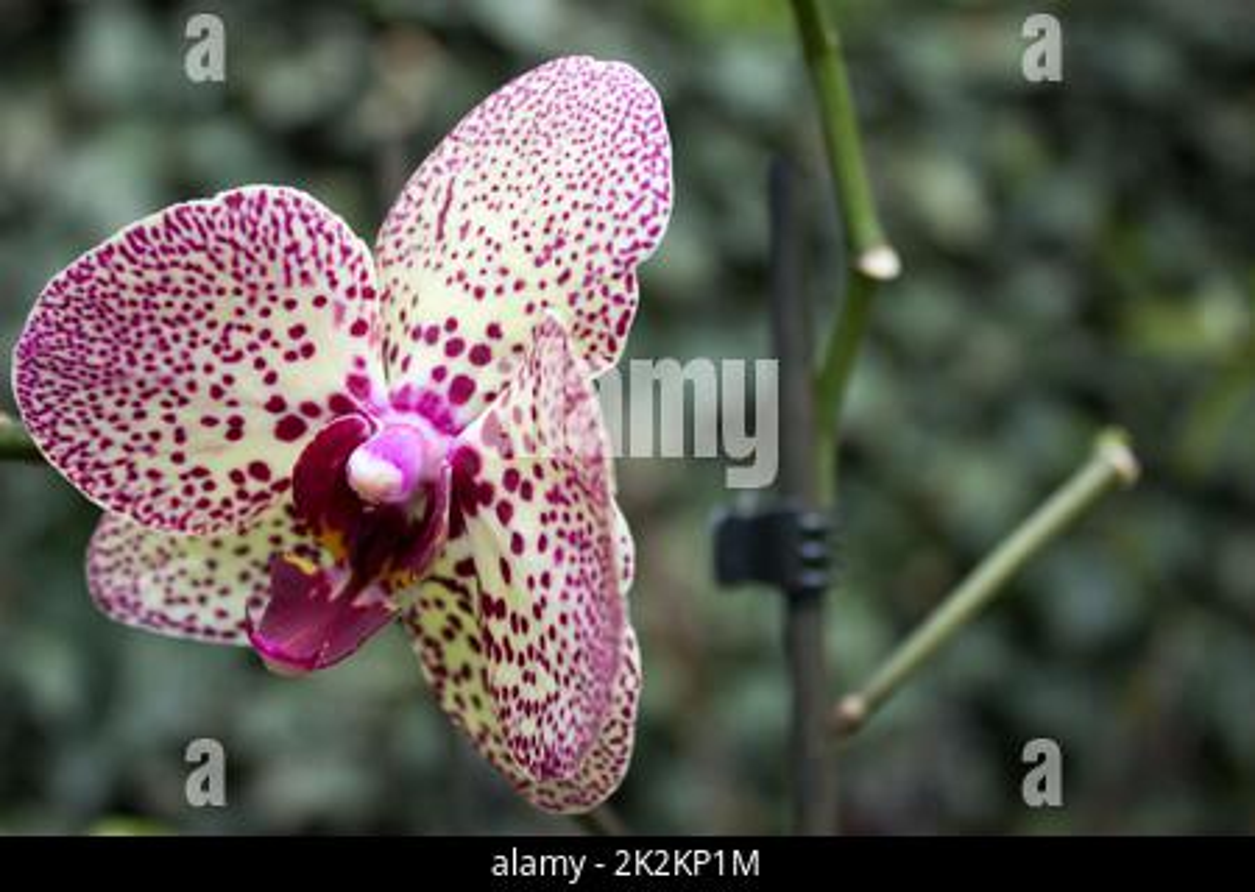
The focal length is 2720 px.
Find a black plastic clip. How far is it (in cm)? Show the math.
Position in the image: (776, 547)
Edge pixels: (715, 544), (832, 553)
Size in the image = sqrt((832 - 715)^2 + (553 - 544)^2) = 117 px
True size: about 1.8 cm
Depth = focal length * true size / size in the image = 2720 * 1.8 / 117 = 41.8 cm
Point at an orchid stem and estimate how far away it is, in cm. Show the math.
Position in the image: (994, 575)
Edge pixels: (838, 728), (1128, 444)
Size in the image = sqrt((1128 - 838)^2 + (728 - 444)^2) = 406 px
True size: about 6.2 cm
Depth = focal length * true size / size in the image = 2720 * 6.2 / 406 = 41.5 cm
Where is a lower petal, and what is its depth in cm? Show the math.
Position in the image: (475, 703)
Edge pixels: (414, 603), (617, 787)
Size in the image = sqrt((617 - 414)^2 + (787 - 603)^2) = 274 px
True size: about 3.7 cm
Depth = focal length * true size / size in the image = 2720 * 3.7 / 274 = 36.7 cm
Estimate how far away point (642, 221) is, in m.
0.336
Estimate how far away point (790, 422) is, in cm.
40.1
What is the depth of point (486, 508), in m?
0.355
